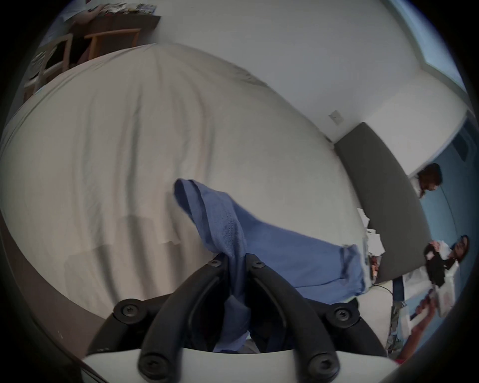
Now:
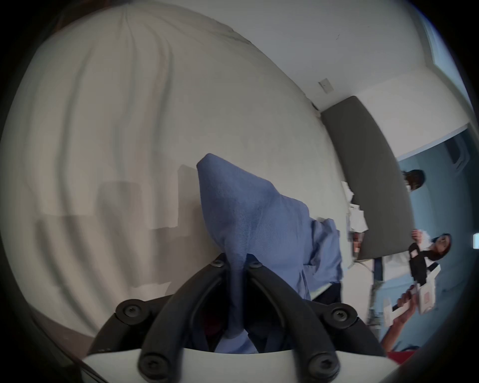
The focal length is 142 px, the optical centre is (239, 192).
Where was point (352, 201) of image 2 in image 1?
[368, 226]
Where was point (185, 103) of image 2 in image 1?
[221, 146]
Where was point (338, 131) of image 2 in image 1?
[352, 159]
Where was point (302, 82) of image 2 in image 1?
[314, 117]
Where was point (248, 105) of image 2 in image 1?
[268, 146]
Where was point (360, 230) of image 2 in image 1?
[377, 253]
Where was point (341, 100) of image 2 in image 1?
[352, 129]
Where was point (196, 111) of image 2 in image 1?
[229, 153]
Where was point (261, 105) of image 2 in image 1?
[278, 146]
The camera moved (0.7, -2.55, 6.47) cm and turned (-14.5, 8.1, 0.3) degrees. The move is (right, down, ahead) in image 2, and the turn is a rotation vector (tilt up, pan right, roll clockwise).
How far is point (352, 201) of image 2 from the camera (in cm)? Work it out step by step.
Same point in image 1: (368, 226)
Lens distortion: too large to triangulate
Depth by eye ≈ 87.5 cm
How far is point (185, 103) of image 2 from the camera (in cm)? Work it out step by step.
Same point in image 1: (221, 146)
Lens distortion: too large to triangulate
Depth by eye ≈ 18.4 cm
